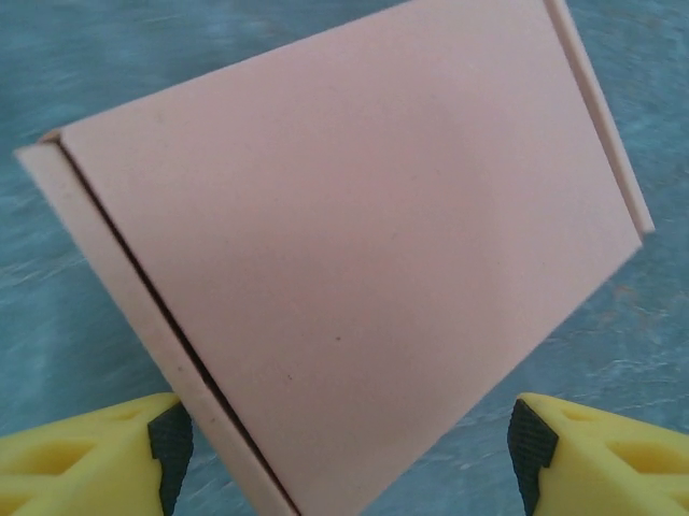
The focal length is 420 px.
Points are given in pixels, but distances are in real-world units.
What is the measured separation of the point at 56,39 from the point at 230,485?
0.136 m

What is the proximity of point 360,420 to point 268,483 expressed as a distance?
0.074 ft

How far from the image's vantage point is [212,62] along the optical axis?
130 millimetres

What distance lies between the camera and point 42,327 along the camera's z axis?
10.8 centimetres

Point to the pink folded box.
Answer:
[354,247]

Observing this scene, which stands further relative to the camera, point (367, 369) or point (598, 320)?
point (598, 320)

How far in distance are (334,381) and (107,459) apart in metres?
0.044

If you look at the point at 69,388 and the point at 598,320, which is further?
the point at 598,320

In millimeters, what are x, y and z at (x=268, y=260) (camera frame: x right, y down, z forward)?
(-16, 1, 86)

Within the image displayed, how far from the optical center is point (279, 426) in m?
0.086

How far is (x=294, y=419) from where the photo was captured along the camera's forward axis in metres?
0.087

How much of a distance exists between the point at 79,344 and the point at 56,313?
1.0 centimetres

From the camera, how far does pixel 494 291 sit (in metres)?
0.112

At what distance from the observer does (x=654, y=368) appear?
210 millimetres

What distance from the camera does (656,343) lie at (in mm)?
212

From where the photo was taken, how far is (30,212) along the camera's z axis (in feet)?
0.357

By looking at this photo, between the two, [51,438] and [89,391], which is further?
[89,391]

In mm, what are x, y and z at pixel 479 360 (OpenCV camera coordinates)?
(34, 27, 108)
